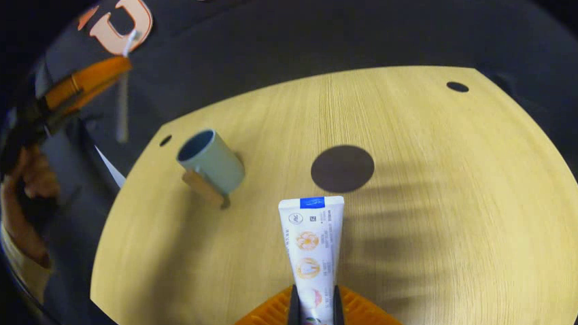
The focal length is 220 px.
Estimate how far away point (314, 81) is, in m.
0.508
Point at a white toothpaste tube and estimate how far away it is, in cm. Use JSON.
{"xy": [313, 242], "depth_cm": 11.4}
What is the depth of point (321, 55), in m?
0.465
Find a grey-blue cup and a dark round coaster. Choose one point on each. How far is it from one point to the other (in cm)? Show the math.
Grey-blue cup: pixel (211, 160), depth ≈ 27.2 cm
Dark round coaster: pixel (343, 168), depth ≈ 30.1 cm
Gap across the image ≈ 18.0 cm
Depth gap = 30.1 - 27.2 = 2.9 cm
Total distance = √(gap across the image² + depth gap²) = √(18.0² + 2.9²) = 18.2 cm
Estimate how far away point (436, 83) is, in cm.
38.3
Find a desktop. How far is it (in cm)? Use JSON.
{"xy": [453, 216], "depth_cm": 21.8}
